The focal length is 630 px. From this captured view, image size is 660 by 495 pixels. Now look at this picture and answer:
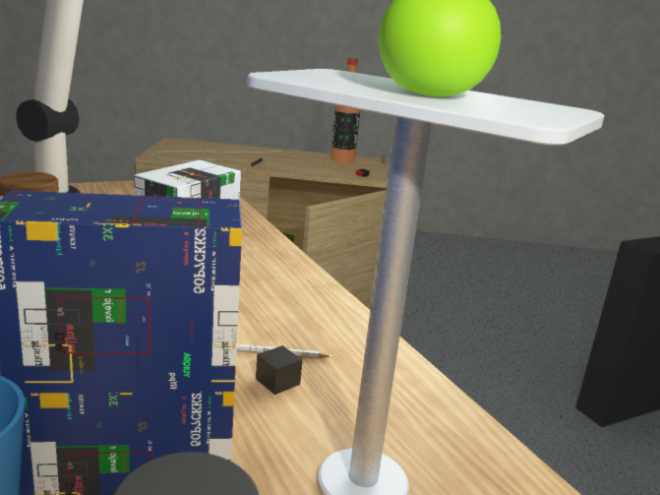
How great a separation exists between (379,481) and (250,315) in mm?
296

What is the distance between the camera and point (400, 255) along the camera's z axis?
1.359 feet

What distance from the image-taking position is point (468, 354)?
2588mm

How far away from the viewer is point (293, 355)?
0.61 metres

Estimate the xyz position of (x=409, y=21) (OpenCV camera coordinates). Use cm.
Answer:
(4.3, -12.2, 33.9)

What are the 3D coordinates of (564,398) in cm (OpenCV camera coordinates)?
(86.2, 55.5, 236.2)

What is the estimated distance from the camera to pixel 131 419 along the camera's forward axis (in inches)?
16.67

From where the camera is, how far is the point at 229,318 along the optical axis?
407 mm

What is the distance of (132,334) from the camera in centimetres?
40.0

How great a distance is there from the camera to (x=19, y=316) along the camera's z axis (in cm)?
38.4

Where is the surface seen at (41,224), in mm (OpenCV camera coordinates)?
(-168, -13, 365)

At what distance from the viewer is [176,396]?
42.2cm

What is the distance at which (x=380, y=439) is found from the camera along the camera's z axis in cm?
47.0

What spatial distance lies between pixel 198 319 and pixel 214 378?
46 mm

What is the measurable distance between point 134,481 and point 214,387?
0.11 metres

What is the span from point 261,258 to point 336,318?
0.19m
